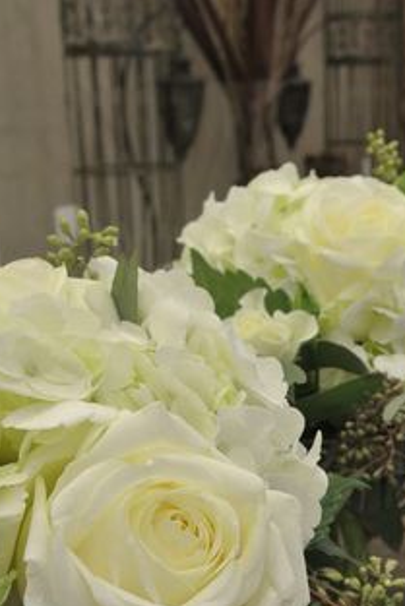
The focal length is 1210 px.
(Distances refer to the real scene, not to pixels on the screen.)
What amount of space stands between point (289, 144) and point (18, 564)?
3952mm

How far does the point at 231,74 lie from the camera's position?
13.3 ft

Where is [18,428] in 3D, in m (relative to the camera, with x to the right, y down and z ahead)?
(-0.07, 0.05, 0.46)

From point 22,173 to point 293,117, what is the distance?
1.11 meters

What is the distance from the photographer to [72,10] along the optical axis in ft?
11.9

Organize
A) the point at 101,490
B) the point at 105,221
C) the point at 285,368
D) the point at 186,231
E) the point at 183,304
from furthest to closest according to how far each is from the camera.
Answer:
1. the point at 105,221
2. the point at 186,231
3. the point at 285,368
4. the point at 183,304
5. the point at 101,490

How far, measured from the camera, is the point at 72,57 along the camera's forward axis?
3601mm

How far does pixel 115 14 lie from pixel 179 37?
1.00ft

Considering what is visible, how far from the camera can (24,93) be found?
12.0 feet

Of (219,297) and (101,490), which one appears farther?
(219,297)

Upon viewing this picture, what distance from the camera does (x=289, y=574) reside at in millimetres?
432

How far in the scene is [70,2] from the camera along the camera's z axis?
3.59 metres

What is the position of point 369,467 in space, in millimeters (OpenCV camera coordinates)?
(102, 100, 730)

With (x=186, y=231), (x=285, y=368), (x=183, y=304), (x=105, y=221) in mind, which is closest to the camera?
(x=183, y=304)

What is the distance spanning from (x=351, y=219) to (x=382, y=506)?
19cm

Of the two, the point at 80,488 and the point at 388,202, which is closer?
the point at 80,488

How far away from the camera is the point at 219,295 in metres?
0.78

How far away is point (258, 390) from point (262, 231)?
0.33m

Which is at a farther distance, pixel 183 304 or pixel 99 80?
pixel 99 80

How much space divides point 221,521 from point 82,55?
329 cm

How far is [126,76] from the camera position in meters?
3.83

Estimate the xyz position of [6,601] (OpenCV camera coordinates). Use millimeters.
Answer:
(-75, 113, 454)

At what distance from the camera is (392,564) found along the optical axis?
51 cm
